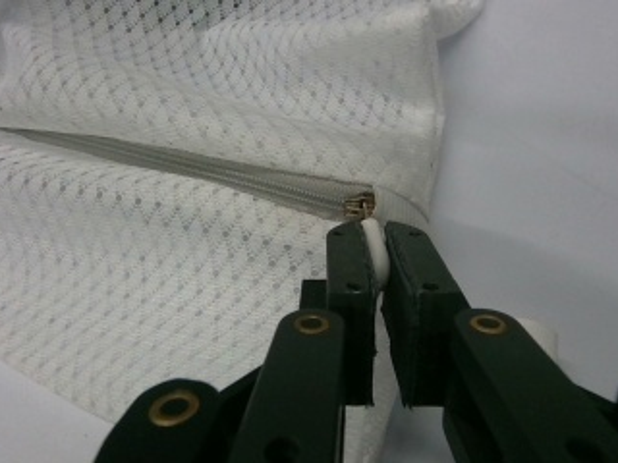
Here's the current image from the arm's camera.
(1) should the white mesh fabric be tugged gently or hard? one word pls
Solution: Gently
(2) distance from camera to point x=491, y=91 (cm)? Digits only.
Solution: 15.0
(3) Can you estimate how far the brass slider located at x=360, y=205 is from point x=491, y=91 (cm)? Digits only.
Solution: 6.9
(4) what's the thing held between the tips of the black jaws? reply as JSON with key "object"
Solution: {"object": "white zipper pull"}
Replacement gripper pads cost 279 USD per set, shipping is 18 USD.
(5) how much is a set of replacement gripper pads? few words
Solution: 279 USD per set
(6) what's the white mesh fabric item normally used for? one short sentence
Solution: It looks like a mesh laundry bag, used to protect clothes in the wash.
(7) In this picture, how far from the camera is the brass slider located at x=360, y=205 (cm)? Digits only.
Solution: 13.5
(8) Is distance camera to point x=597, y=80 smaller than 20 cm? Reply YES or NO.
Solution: YES
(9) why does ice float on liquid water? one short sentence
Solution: Ice is less dense than liquid water.
